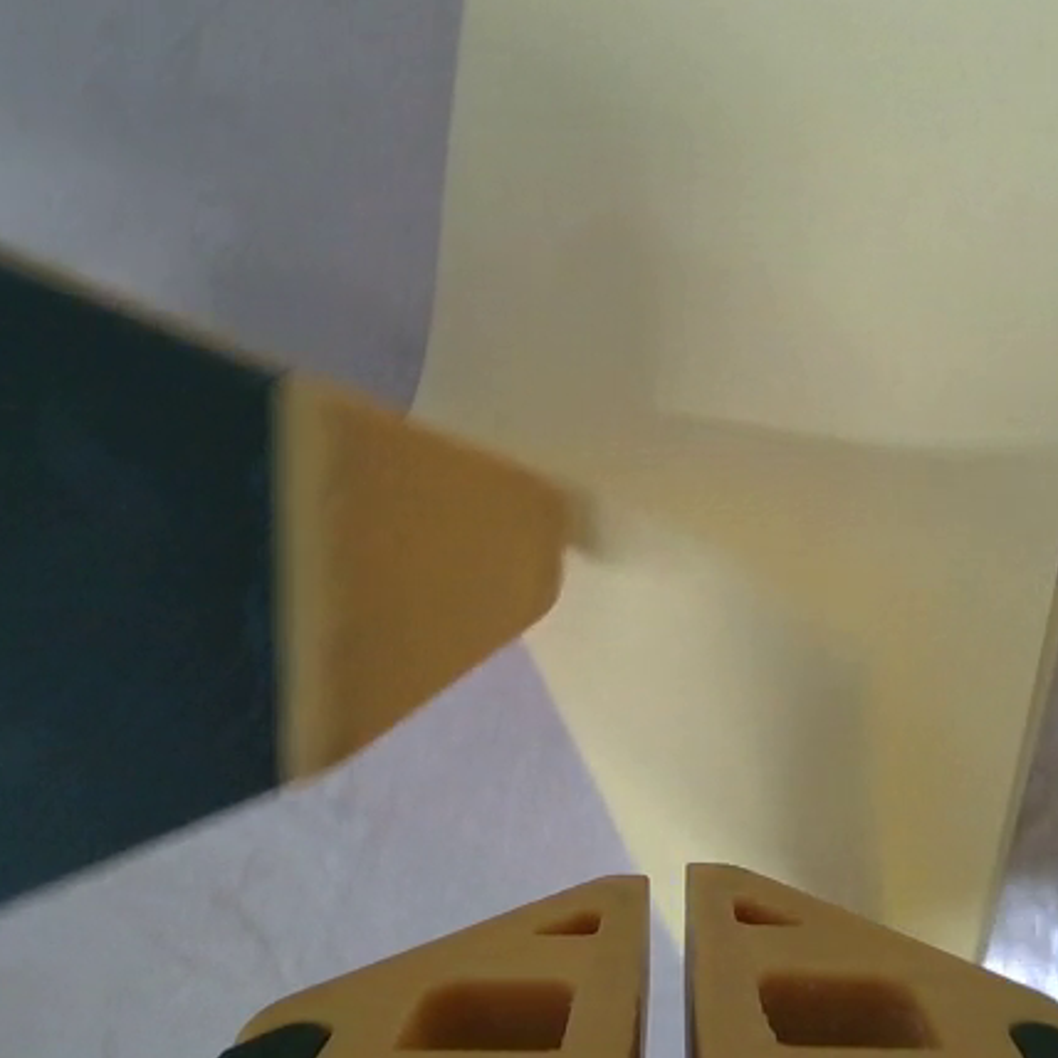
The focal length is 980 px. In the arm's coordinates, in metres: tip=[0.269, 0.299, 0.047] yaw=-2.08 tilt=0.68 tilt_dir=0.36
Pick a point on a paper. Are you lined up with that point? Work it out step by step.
Paper: pixel (782, 248)
Going straight down, the gripper lands at: (820, 818)
Offset right in the image ≈ -0.004 m
Offset up in the image ≈ 0.071 m
Image right, in the arm's axes = (cos(yaw), sin(yaw)) = (cos(-2.08), sin(-2.08)) = (-0.487, -0.873)
Image up, in the arm's axes = (-sin(yaw), cos(yaw)) = (0.873, -0.487)
Move = offset right × image right + offset up × image up = -0.004 × (-0.487, -0.873) + 0.071 × (0.873, -0.487) = (0.064, -0.031) m
Target = tip + move = (0.269, 0.299) + (0.064, -0.031) = (0.333, 0.268) m
Length of the move = √(0.064² + (-0.031)²) = 0.071 m
Lined up (within 0.02 m)? 0.071 ≥ 0.02, so no
